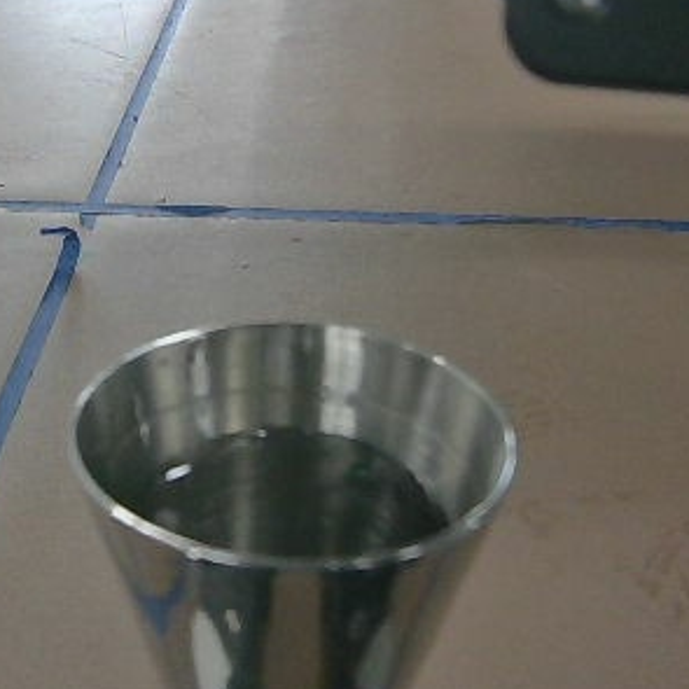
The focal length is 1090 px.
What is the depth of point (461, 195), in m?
0.582
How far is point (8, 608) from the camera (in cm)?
36.3
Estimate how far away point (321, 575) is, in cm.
13.4
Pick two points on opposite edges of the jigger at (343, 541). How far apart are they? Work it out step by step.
Real size ≈ 4.9 cm
Edge pixels: (106, 541), (477, 541)
Size in pixels = 477 - 106 = 371 px
